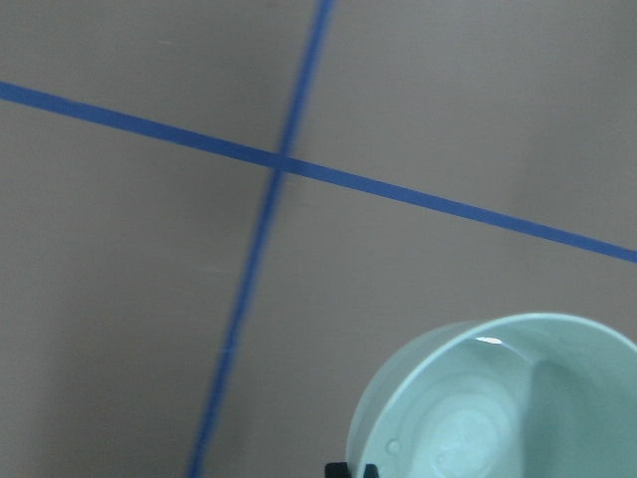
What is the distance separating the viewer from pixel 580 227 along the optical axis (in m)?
0.376

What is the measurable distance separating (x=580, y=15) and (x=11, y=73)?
1.287 feet

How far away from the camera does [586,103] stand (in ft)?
1.177

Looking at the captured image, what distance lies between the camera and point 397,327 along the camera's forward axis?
0.355 metres

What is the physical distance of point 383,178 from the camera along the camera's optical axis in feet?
1.094

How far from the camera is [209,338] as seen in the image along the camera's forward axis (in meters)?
0.325

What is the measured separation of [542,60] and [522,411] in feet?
0.873

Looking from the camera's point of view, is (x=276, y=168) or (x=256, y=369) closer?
(x=276, y=168)

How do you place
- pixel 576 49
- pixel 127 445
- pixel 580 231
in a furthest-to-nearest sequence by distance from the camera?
1. pixel 580 231
2. pixel 576 49
3. pixel 127 445

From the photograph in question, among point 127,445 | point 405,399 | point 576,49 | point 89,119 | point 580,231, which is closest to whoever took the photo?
point 405,399

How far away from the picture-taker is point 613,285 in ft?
1.288

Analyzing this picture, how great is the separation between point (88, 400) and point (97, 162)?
160 mm

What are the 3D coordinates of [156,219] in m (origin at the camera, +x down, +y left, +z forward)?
(-0.014, 0.106, 0.304)

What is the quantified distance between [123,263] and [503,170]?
28.2 centimetres

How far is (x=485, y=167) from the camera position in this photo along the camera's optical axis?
34.9 centimetres

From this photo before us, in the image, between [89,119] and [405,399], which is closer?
[405,399]

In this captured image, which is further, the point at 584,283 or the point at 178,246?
the point at 584,283

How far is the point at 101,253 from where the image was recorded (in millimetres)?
299

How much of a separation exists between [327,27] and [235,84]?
7.3cm

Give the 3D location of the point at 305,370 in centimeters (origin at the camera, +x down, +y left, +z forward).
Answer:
(9.7, 1.0, 34.5)

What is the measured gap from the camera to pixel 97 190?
29.2cm

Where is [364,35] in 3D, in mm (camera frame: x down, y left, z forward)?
(-139, -31, 313)

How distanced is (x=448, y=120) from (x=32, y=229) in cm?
28.9
